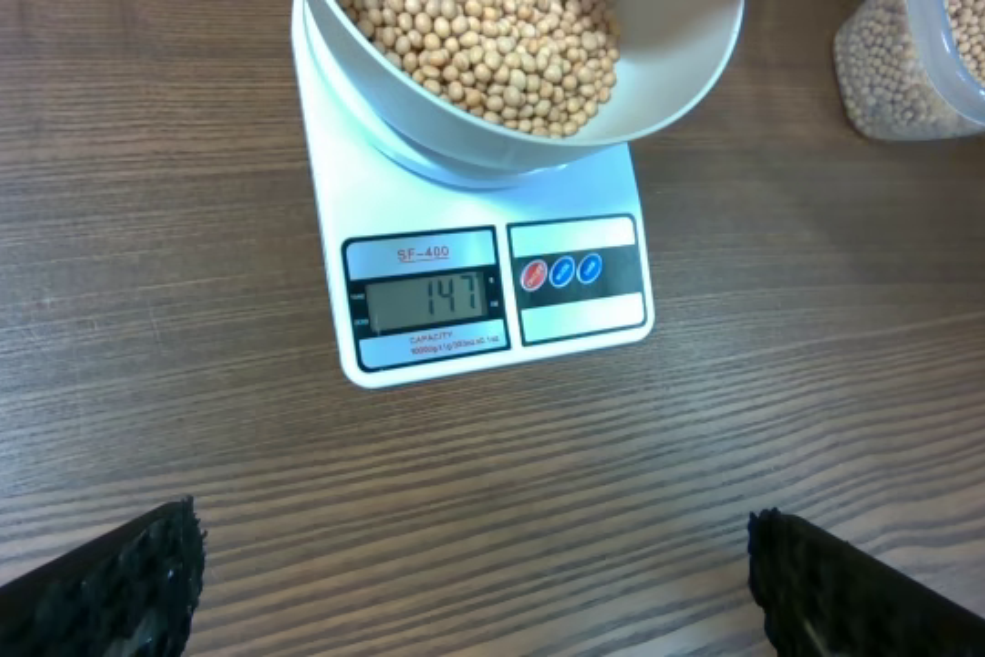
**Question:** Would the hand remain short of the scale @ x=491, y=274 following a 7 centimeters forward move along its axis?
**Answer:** yes

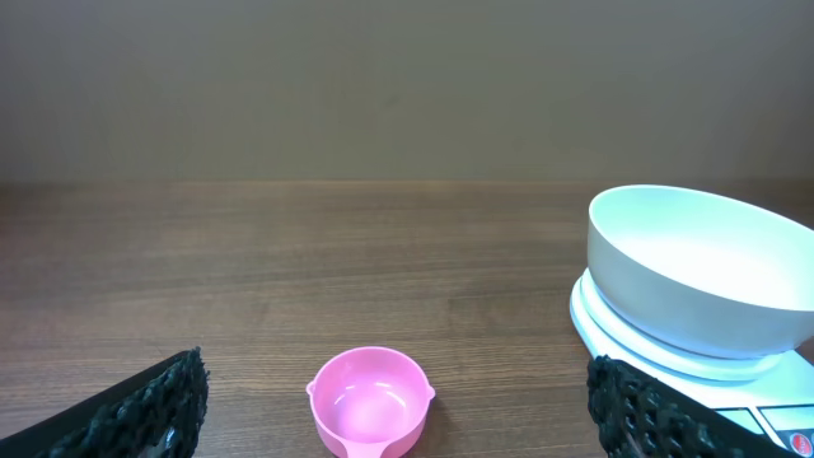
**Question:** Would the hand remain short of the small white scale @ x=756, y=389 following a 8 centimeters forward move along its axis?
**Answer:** yes

